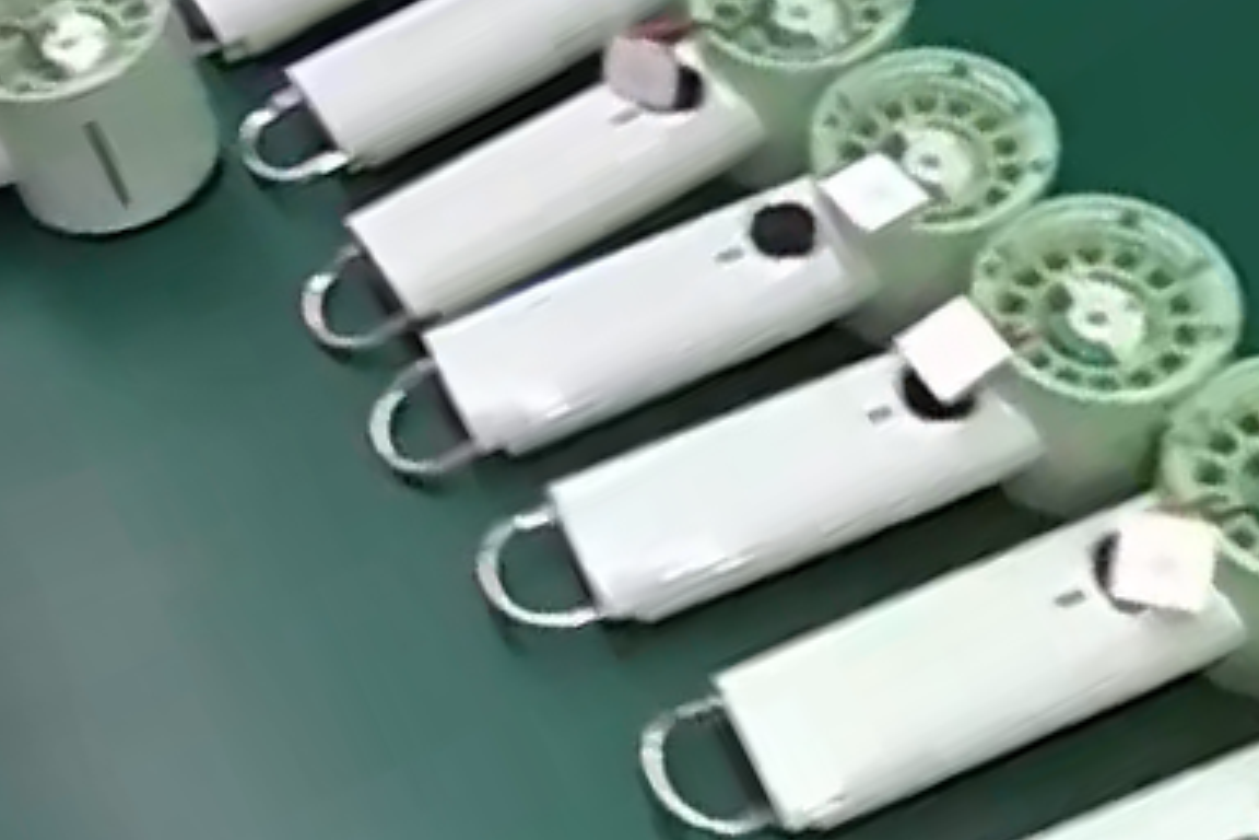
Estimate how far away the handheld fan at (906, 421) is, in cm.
47.1
